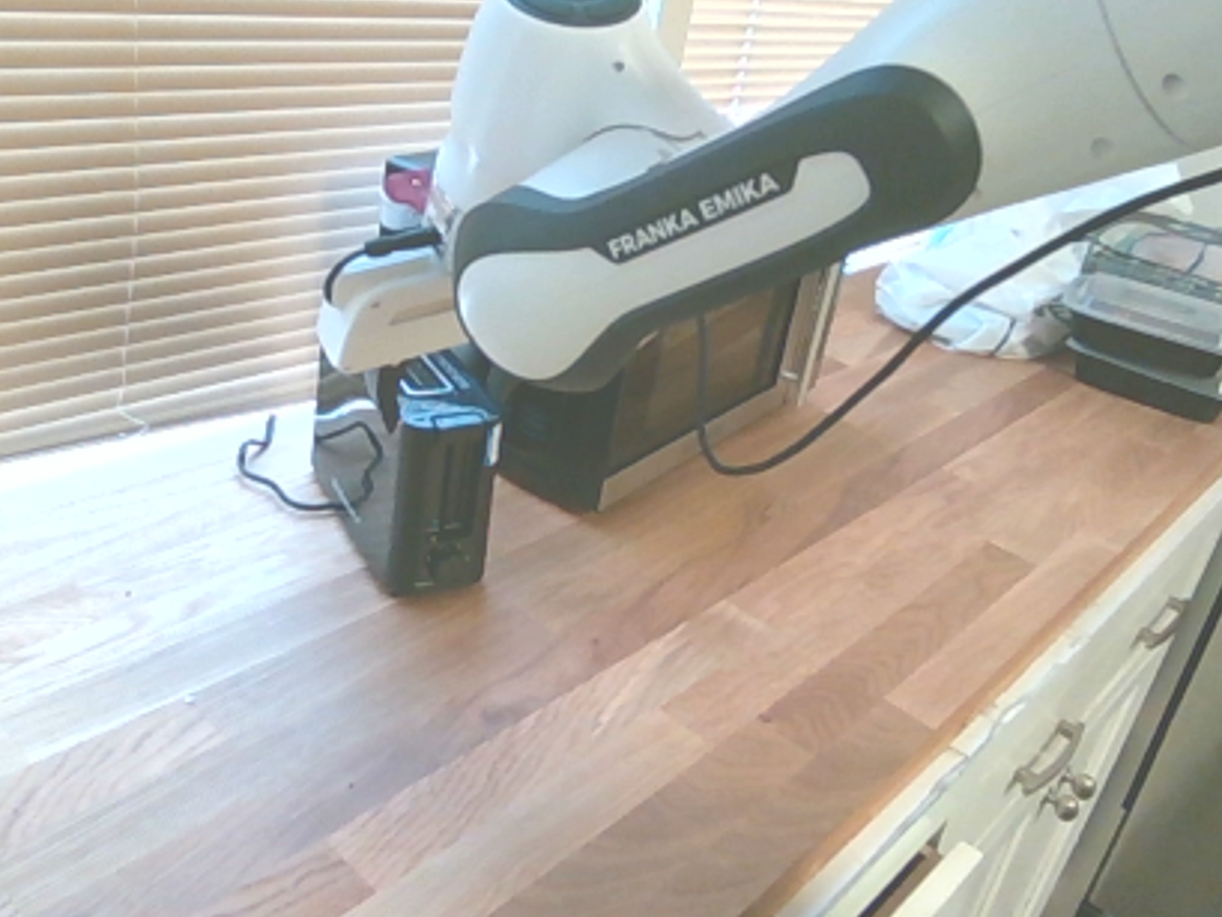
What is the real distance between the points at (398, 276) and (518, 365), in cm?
15.6
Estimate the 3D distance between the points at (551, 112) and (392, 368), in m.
0.229
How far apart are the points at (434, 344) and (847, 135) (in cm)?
36.7
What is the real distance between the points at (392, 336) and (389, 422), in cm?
10.8
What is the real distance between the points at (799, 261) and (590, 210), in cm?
9.3
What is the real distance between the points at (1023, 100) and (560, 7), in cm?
23.5
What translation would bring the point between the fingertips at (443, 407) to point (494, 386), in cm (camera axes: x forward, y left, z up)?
1.3, -3.5, 1.5
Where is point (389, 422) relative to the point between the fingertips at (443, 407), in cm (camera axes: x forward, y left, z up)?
-4.2, 3.1, -0.9
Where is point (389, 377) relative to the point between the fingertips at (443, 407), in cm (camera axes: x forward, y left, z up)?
-8.7, 2.5, 2.0
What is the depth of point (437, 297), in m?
0.700
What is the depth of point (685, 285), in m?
0.483
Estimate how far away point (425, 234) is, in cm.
67.2
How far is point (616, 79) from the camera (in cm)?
56.7
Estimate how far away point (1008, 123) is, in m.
0.409
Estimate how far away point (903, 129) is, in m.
0.410
